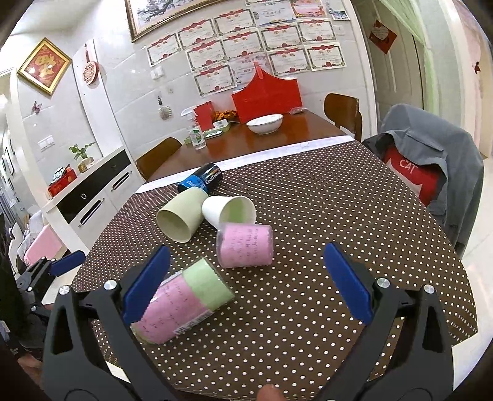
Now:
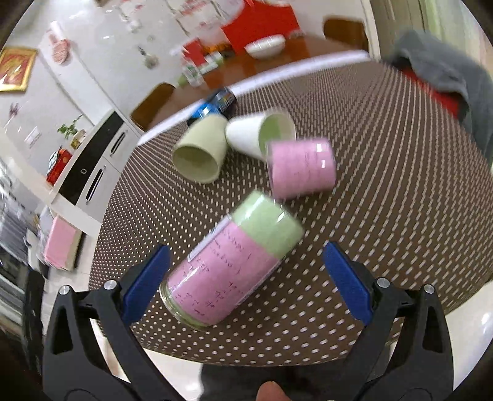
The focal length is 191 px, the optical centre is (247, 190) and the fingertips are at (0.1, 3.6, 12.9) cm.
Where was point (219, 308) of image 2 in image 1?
[161, 331]
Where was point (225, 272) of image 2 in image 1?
[168, 306]
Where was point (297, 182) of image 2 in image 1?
[239, 257]
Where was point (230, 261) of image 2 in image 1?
[172, 300]
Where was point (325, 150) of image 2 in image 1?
[264, 234]
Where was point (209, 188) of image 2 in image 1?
[182, 247]
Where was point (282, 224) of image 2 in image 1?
[217, 286]
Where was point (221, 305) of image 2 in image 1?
[162, 329]
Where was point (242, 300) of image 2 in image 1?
[180, 331]
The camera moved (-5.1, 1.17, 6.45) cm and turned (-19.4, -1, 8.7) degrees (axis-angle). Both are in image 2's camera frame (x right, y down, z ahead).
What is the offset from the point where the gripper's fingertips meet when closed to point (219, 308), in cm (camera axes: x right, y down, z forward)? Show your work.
Match in image 1: (161, 331)
Lens distortion: too large to triangulate
Depth by eye ≈ 13.6 cm
Right of the camera ≈ -2.3 cm
Down from the camera ≈ 9.9 cm
Offset = (right, down, depth) − fingertips = (-2.3, 9.9, 13.6) − (0.1, 3.6, 12.9) = (-2.4, 6.3, 0.7) cm
Would closing now pinch that exact spot? no
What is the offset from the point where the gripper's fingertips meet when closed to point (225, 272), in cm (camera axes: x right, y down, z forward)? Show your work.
Match in image 1: (168, 306)
Lens distortion: too large to triangulate
Depth by eye ≈ 13.9 cm
Right of the camera ≈ -1.8 cm
Down from the camera ≈ 6.4 cm
Offset = (right, down, depth) − fingertips = (-1.8, 6.4, 13.9) − (0.1, 3.6, 12.9) = (-1.9, 2.8, 1.0) cm
Would closing now pinch that exact spot? no
